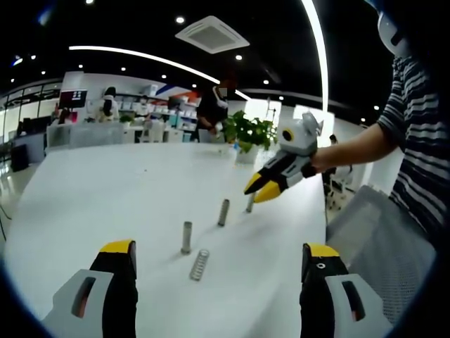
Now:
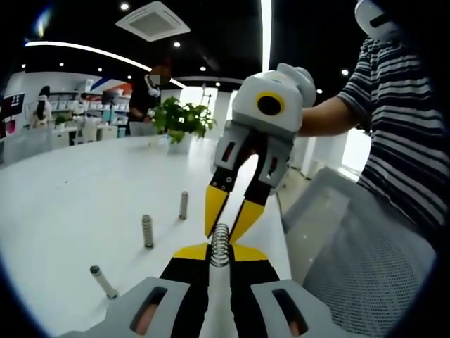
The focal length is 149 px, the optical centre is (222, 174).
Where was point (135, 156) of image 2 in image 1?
[206, 160]
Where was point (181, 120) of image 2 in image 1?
[250, 132]
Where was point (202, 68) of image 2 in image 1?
[266, 81]
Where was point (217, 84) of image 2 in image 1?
[281, 97]
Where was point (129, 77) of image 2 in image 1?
[194, 85]
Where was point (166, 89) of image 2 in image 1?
[232, 100]
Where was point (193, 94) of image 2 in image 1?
[257, 107]
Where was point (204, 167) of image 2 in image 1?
hidden
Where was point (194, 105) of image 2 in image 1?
[261, 120]
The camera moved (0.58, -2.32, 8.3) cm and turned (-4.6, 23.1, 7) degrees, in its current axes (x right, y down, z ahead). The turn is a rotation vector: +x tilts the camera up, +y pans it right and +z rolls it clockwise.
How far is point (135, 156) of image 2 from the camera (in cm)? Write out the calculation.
Match in image 1: (206, 160)
Lens distortion: too large to triangulate
Depth by eye ≈ 61.7 cm
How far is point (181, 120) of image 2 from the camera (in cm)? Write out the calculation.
Match in image 1: (250, 132)
Lens distortion: too large to triangulate
Depth by eye ≈ 76.4 cm
